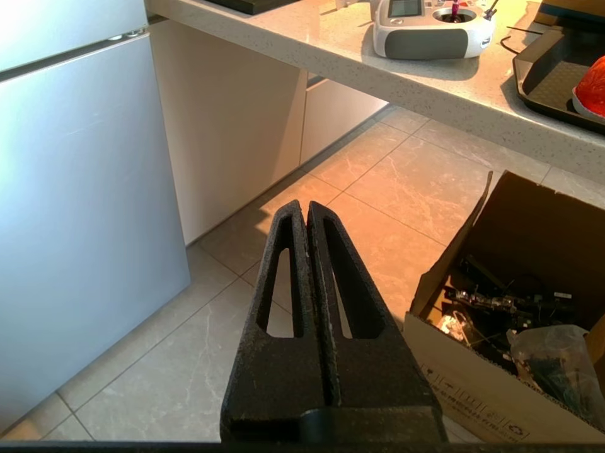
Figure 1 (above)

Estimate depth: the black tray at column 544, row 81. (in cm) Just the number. 52.7
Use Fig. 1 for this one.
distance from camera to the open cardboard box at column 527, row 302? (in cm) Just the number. 108.7
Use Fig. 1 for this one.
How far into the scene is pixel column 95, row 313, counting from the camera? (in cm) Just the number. 92.2
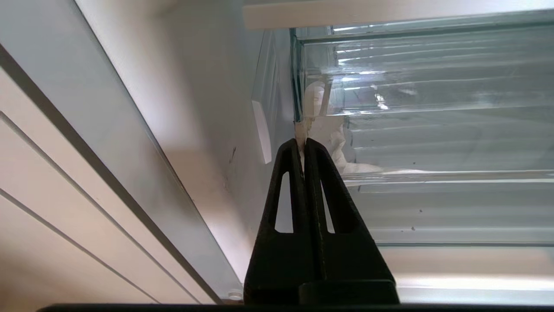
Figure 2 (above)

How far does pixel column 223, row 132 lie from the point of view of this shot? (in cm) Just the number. 11.8
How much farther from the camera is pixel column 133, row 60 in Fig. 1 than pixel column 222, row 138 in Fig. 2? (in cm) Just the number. 59.3
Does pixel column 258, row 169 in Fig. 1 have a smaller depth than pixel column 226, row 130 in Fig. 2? no
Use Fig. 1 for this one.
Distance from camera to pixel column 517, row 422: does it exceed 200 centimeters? no
